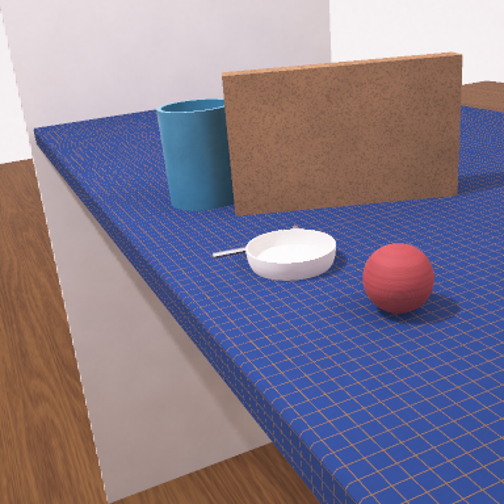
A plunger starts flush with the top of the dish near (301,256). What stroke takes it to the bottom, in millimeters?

12

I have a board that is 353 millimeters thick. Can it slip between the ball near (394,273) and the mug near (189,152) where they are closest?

no

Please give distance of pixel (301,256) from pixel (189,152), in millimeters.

174

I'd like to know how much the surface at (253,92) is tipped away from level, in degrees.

90

